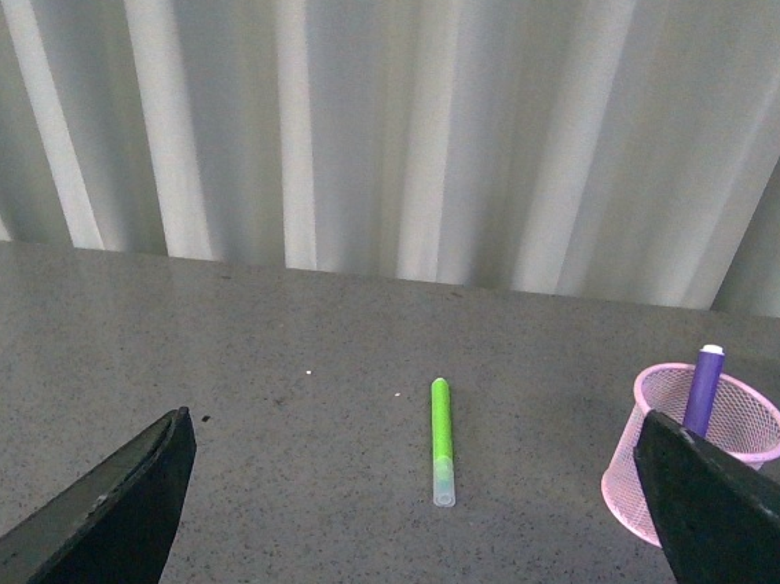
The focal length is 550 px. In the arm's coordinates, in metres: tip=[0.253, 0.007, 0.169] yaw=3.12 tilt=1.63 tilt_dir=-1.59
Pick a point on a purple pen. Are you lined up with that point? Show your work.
Purple pen: at (710, 360)
Where the gripper would land if lowered vertically: below the image
Offset right in the image ~ 0.229 m
Offset up in the image ~ 0.232 m
Image right, in the arm's axes = (cos(yaw), sin(yaw)) = (cos(3.12), sin(3.12)) = (-1.000, 0.022)
Image up, in the arm's axes = (-sin(yaw), cos(yaw)) = (-0.022, -1.000)
Move = offset right * image right + offset up * image up = 0.229 * (-1.000, 0.022) + 0.232 * (-0.022, -1.000) = (-0.234, -0.227) m
New position = tip + move = (0.253, 0.007) + (-0.234, -0.227) = (0.019, -0.220) m
Length of the move = sqrt((-0.234)**2 + (-0.227)**2) = 0.326 m
Lined up (within 0.02 m)? 0.326 >= 0.02, so no
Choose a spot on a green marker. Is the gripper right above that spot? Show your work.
Green marker: at (440, 415)
Where the gripper would land if lowered vertically: below the image
Offset right in the image ~ 0.066 m
Offset up in the image ~ 0.294 m
Image right, in the arm's axes = (cos(yaw), sin(yaw)) = (cos(3.12), sin(3.12)) = (-1.000, 0.022)
Image up, in the arm's axes = (-sin(yaw), cos(yaw)) = (-0.022, -1.000)
Move = offset right * image right + offset up * image up = 0.066 * (-1.000, 0.022) + 0.294 * (-0.022, -1.000) = (-0.072, -0.293) m
New position = tip + move = (0.253, 0.007) + (-0.072, -0.293) = (0.181, -0.286) m
Length of the move = sqrt((-0.072)**2 + (-0.293)**2) = 0.302 m
Lined up (within 0.02 m)? 0.302 >= 0.02, so no
